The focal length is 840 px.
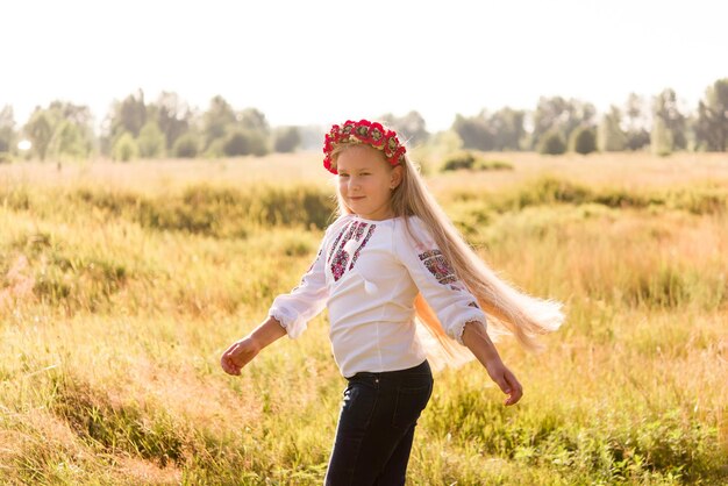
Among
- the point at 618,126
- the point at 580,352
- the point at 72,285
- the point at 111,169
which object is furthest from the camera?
the point at 618,126

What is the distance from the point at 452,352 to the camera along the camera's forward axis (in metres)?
3.50

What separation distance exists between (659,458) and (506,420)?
2.67 feet

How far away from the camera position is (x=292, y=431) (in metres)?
4.17

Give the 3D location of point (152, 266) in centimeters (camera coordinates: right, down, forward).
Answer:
(-206, 23, 823)

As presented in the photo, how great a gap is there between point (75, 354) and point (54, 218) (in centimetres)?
536

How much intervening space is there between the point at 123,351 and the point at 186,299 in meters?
2.07

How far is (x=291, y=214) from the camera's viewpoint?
1482 centimetres

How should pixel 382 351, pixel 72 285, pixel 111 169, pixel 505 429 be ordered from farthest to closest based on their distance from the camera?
pixel 111 169, pixel 72 285, pixel 505 429, pixel 382 351

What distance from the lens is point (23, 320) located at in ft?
18.1

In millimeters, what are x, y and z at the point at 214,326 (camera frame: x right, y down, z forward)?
(-1058, 589, 5961)

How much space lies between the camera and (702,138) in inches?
2101

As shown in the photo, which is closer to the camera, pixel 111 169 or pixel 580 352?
pixel 580 352

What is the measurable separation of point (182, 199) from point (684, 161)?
2118 cm

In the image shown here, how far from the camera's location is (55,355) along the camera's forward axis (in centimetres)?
456

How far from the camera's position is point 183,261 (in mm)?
8844

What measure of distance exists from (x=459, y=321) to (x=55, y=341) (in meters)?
2.98

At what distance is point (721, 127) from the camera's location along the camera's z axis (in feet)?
167

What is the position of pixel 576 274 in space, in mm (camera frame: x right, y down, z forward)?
(2095, 316, 8312)

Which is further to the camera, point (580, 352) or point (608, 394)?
point (580, 352)

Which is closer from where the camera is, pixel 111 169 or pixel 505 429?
pixel 505 429

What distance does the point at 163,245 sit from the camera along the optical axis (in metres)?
9.45

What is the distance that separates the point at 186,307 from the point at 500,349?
2.59 m
